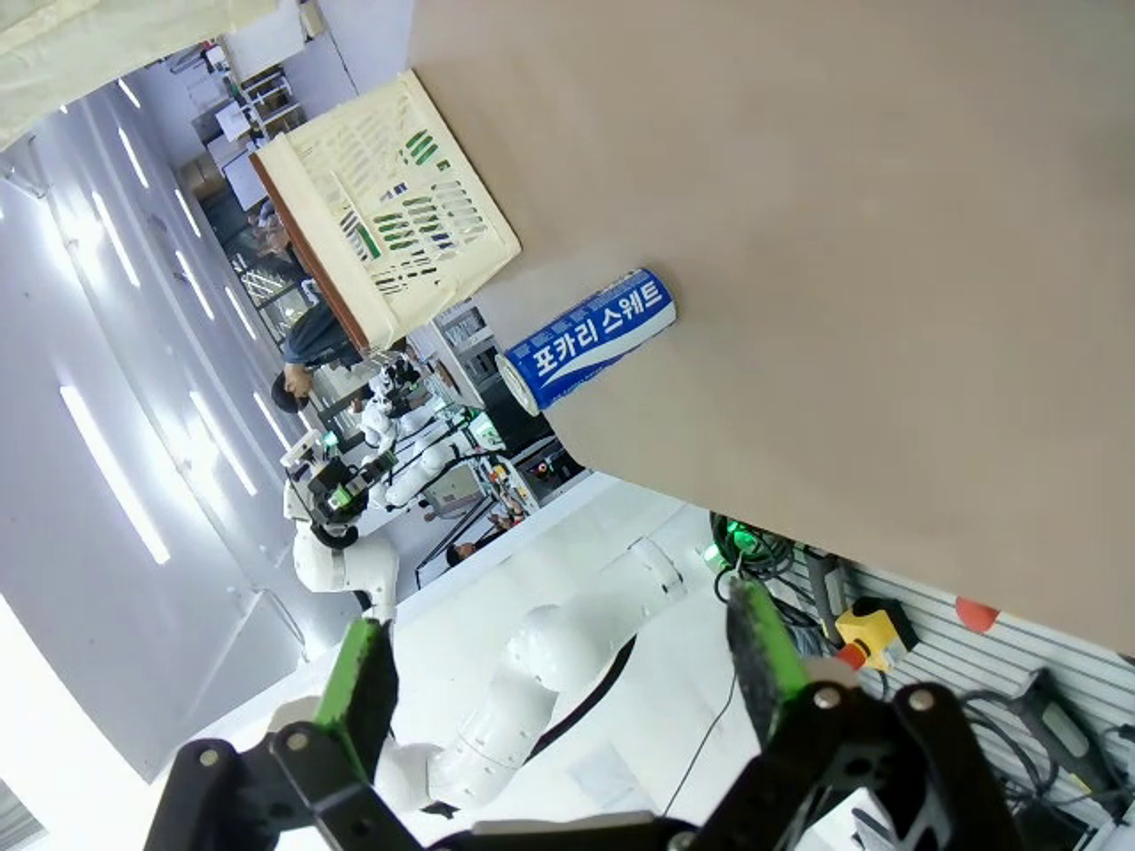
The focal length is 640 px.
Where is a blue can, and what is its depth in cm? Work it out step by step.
Pixel: (625, 314)
Edge pixels: (569, 311), (605, 365)
Span in the image = sqrt((605 - 569)^2 + (365 - 311)^2) = 65 px
Real span: about 4.8 cm
Depth = focal length * real span / span in the image = 640 * 4.8 / 65 = 47.3 cm
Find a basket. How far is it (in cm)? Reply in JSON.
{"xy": [396, 226], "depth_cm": 63.5}
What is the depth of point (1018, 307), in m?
0.210
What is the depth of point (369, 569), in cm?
107.0
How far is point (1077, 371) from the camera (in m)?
0.197
